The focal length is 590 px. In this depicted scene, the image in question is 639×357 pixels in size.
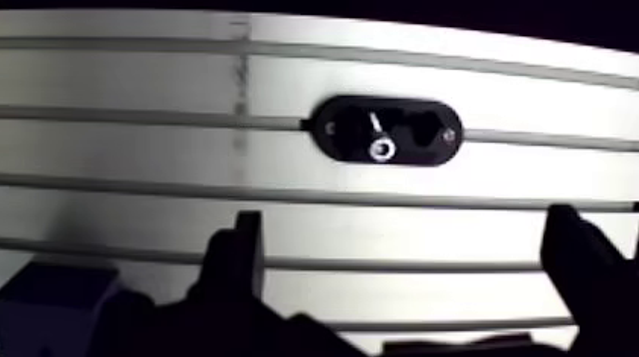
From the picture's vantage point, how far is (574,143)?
1.384 ft

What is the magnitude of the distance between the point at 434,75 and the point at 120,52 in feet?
0.709

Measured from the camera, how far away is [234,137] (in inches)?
15.46

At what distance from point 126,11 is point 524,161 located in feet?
0.996

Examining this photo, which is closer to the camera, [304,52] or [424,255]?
[304,52]

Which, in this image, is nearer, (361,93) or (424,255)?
(361,93)

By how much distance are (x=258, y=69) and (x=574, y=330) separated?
33.5cm

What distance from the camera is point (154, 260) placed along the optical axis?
410 millimetres

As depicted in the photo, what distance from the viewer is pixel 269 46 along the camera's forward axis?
0.387 m

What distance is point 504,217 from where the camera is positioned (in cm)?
42.3

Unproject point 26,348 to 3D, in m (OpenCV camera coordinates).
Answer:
(-0.193, 0.115, 0.340)

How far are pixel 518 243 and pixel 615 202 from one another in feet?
0.307

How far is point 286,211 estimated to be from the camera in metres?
0.407

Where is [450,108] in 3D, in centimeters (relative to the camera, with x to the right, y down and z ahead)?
(8.9, -4.7, 39.1)

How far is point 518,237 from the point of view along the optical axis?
1.401ft

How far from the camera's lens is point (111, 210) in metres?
0.397

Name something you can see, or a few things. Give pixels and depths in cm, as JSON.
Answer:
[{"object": "black oval holder", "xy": [389, 134], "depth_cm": 37.5}, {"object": "block", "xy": [50, 330], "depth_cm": 33.9}]

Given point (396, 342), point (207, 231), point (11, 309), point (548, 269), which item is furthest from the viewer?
point (396, 342)
